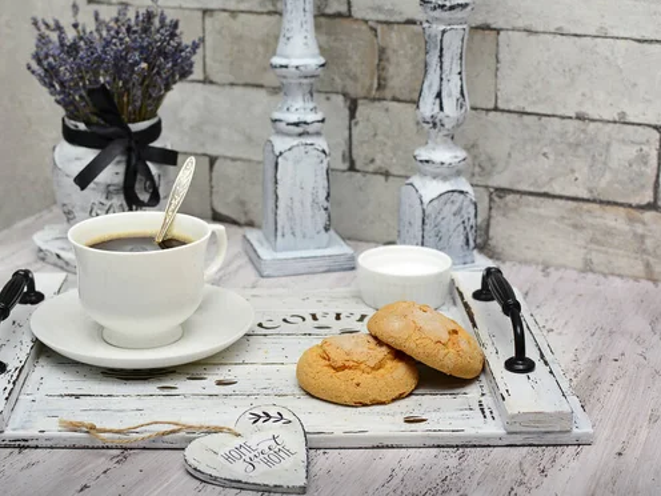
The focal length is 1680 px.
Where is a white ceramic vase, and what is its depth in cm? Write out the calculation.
Location: (104, 182)
Opposite edges: (53, 186), (173, 172)
Size in pixels = sqrt((173 - 53)^2 + (186 - 172)^2) = 121 px
True size: about 10.1 cm
Distance from the camera = focal length * true size / size in pixels = 1680 * 10.1 / 121 = 140.2 cm
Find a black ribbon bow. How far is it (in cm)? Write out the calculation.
Location: (119, 144)
Opposite edges: (87, 91), (160, 200)
Size in pixels = sqrt((160 - 87)^2 + (200 - 91)^2) = 131 px
True size: about 10.8 cm
Distance from the camera = focal length * true size / size in pixels = 1680 * 10.8 / 131 = 138.5 cm
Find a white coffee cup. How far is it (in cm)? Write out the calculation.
Location: (143, 276)
Opposite edges: (79, 298), (227, 247)
Size in pixels = sqrt((227 - 79)^2 + (298 - 247)^2) = 157 px
True size: about 10.7 cm
Distance from the camera = focal length * true size / size in pixels = 1680 * 10.7 / 157 = 114.5 cm
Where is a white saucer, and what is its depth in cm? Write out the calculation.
Location: (97, 352)
Opposite edges: (33, 334), (249, 326)
Size in pixels = sqrt((249 - 33)^2 + (334 - 326)^2) = 216 px
True size: about 15.3 cm
Distance from the camera = focal length * true size / size in pixels = 1680 * 15.3 / 216 = 119.0 cm
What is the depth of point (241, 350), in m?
1.20
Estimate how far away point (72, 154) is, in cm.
139.9
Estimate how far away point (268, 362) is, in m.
1.18
